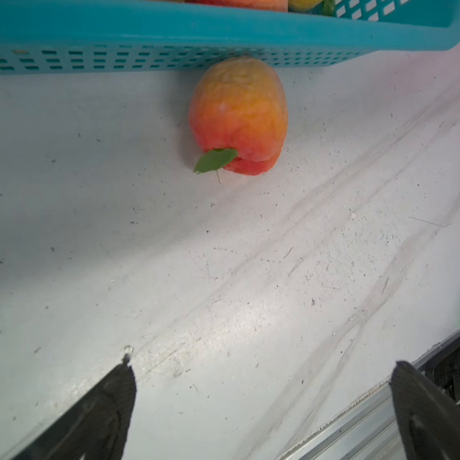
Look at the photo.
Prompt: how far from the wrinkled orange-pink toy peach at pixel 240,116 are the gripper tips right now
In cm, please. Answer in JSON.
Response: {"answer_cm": 12.1}

